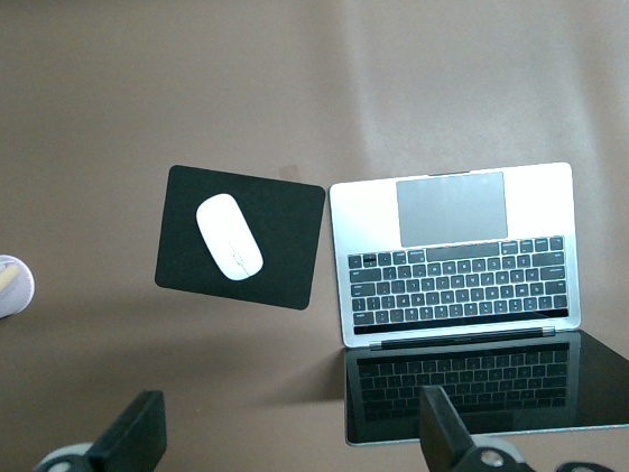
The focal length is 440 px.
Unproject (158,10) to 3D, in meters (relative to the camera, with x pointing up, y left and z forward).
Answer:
(0.291, 0.201, 0.559)

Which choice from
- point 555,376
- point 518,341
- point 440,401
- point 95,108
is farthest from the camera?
point 95,108

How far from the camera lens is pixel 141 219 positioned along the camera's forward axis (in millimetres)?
572

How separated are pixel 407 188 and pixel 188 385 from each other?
0.384 meters

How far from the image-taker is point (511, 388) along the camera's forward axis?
0.423 meters

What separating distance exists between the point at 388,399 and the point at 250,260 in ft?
0.767

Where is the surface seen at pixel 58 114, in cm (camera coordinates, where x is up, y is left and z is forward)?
(15.9, 33.6, 57.3)

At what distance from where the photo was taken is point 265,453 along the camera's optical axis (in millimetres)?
575

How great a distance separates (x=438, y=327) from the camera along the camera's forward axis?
0.549m

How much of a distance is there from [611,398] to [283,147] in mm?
436

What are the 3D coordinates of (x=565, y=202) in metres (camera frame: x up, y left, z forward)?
(0.042, -0.313, 0.532)

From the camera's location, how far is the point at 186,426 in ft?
1.902

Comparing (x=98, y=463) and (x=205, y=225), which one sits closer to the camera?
(x=98, y=463)

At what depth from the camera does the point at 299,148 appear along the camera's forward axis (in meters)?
0.555

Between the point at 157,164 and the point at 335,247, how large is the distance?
0.256 meters

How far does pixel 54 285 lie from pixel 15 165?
0.168 meters

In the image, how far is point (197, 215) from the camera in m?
0.549

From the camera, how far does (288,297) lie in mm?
564

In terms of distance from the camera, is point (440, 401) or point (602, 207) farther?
point (602, 207)

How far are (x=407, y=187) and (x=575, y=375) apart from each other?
0.273m

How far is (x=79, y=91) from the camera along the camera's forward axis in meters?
0.570

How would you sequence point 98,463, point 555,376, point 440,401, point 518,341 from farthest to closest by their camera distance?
point 518,341, point 555,376, point 440,401, point 98,463
